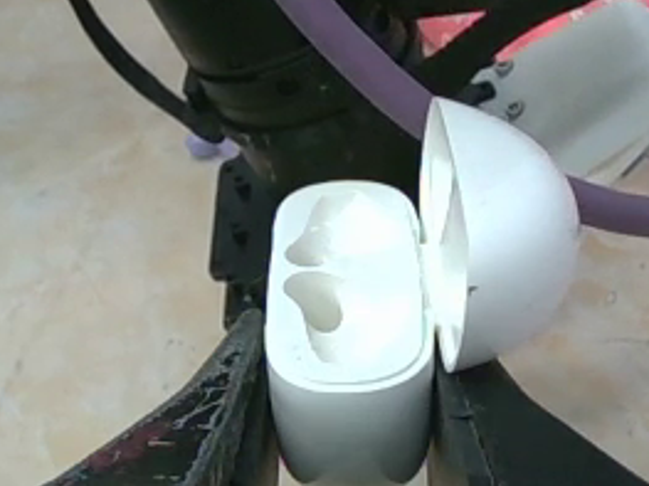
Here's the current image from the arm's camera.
The camera is separated from the case at pixel (349, 344) by 11.4 centimeters.
Relative to the camera, the spot at pixel (378, 220) sits at a depth of 13.3 centimeters.
From the spot at pixel (75, 294) to the spot at pixel (285, 277) it is 30.1 centimeters.
In the real scene, the case at pixel (349, 344) and the spot at pixel (208, 70) are separated by 12.8 centimeters, point to point.
The vector from the spot at pixel (647, 208) to the spot at pixel (378, 220) has a length of 5.2 centimeters.
From the lens, the spot at pixel (285, 119) is about 23.2 centimeters away.
Between the spot at pixel (161, 289) and the spot at pixel (285, 119), the distance is 19.0 centimeters.
The camera sees the spot at pixel (208, 70) at a depth of 22.7 centimeters.
